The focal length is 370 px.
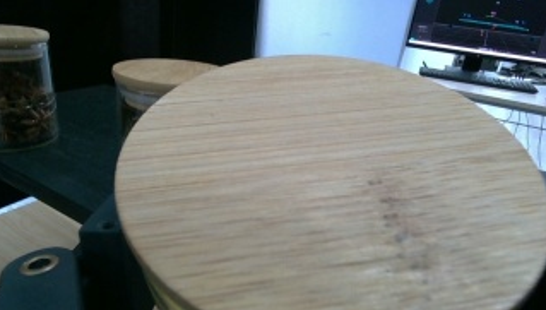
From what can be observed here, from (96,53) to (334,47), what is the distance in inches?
40.87

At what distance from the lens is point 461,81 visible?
150.2 centimetres

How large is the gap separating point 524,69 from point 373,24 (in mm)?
708

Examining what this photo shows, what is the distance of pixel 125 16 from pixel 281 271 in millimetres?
1658

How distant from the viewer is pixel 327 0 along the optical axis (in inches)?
67.74

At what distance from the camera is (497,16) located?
1.550 m

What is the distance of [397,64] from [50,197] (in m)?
1.666

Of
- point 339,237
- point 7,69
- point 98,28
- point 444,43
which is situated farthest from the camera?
point 444,43

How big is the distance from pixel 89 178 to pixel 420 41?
1691 mm

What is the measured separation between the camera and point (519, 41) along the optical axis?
155.5cm

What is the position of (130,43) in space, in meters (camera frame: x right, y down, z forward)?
(-0.587, -0.459, 1.533)

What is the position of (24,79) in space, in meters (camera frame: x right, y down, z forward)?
(-0.184, -0.056, 0.273)

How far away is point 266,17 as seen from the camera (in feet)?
6.033

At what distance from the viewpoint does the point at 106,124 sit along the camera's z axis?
35.5 cm

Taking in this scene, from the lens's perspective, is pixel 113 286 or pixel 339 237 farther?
pixel 113 286

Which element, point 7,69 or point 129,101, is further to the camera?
point 7,69

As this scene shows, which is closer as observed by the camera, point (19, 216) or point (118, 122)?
point (118, 122)

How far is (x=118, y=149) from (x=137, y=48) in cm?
139.4

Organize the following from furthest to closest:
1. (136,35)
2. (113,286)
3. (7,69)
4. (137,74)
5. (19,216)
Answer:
1. (136,35)
2. (19,216)
3. (7,69)
4. (137,74)
5. (113,286)

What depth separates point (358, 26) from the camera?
1705 mm

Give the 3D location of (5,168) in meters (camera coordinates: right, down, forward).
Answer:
(-0.192, 0.010, 0.264)

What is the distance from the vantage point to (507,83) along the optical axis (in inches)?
58.48

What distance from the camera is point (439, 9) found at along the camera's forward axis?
1603 mm
